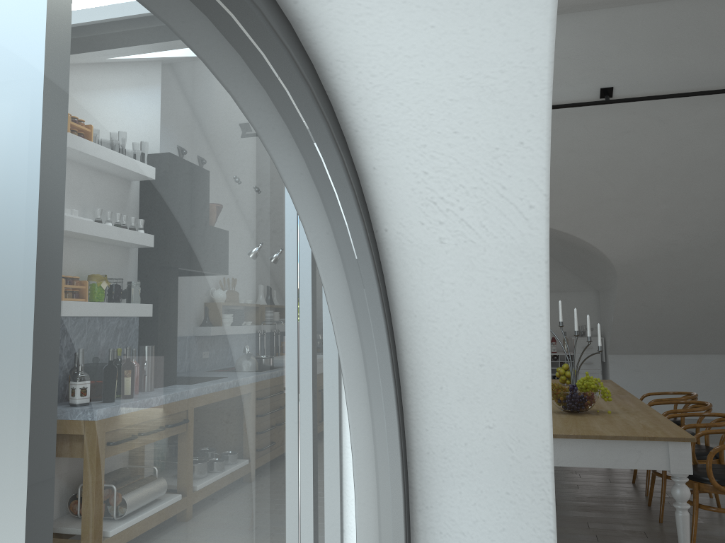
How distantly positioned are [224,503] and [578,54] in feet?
93.9

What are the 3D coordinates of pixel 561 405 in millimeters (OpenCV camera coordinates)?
(1373, 1054, 4322)

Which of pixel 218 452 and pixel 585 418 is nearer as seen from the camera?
pixel 585 418

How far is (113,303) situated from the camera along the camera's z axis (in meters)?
33.2

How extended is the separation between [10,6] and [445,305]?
17268mm

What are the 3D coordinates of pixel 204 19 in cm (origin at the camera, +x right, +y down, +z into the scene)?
(-379, -562, 1511)

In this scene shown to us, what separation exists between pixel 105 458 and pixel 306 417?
2143 centimetres

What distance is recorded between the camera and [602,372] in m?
9.93

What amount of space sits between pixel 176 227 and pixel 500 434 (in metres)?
33.7

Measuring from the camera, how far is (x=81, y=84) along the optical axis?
32.3 meters

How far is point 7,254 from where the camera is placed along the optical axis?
15.7m

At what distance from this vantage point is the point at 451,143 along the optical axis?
31.8 inches

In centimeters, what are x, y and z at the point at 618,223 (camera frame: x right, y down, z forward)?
(298, -35, 731)

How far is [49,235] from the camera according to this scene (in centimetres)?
1602

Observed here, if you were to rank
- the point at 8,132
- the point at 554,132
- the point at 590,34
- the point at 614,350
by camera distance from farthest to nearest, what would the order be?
the point at 8,132
the point at 614,350
the point at 554,132
the point at 590,34

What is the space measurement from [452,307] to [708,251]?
24.8 ft

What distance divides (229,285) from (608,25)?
29.2m

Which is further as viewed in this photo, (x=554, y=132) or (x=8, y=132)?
(x=8, y=132)

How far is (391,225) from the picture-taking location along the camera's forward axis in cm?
95

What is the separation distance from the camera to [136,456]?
1246 inches

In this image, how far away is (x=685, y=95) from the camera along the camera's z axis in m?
5.82

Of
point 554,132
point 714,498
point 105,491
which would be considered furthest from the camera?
point 105,491

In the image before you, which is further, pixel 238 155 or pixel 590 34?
pixel 238 155
